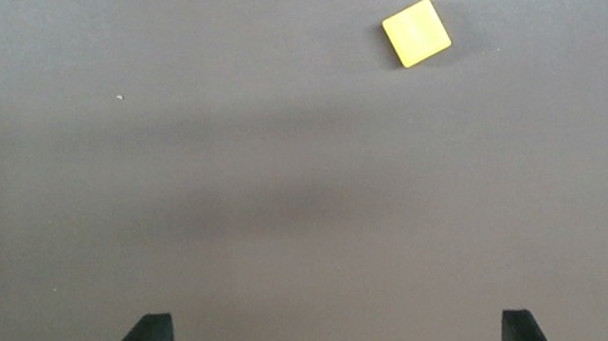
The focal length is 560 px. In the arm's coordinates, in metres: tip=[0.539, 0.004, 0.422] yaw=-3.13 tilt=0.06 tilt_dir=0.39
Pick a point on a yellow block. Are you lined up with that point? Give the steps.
Yellow block: at (418, 36)
Spot straight below the gripper: (382, 120)
Offset right in the image ≈ 0.036 m
Offset up in the image ≈ 0.087 m
Image right, in the arm's axes = (cos(yaw), sin(yaw)) = (cos(-3.13), sin(-3.13)) = (-1.000, -0.012)
Image up, in the arm's axes = (-sin(yaw), cos(yaw)) = (0.012, -1.000)
Move = offset right × image right + offset up × image up = 0.036 × (-1.000, -0.012) + 0.087 × (0.012, -1.000) = (-0.035, -0.087) m
New position = tip + move = (0.539, 0.004) + (-0.035, -0.087) = (0.504, -0.083) m
Distance to move = √((-0.035)² + (-0.087)²) = 0.094 m
Lined up (within 0.02 m)? 0.094 ≥ 0.02, so no
